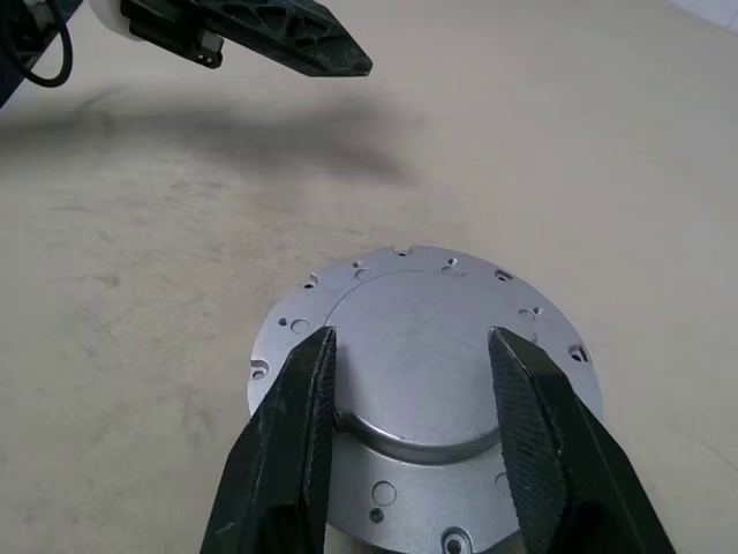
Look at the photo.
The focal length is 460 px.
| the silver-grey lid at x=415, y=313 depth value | 113 mm |
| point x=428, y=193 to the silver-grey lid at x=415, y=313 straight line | 108 mm |
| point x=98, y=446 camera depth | 123 mm |
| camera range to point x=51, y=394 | 134 mm |
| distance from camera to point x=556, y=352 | 109 mm |
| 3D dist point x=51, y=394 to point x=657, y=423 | 180 mm |
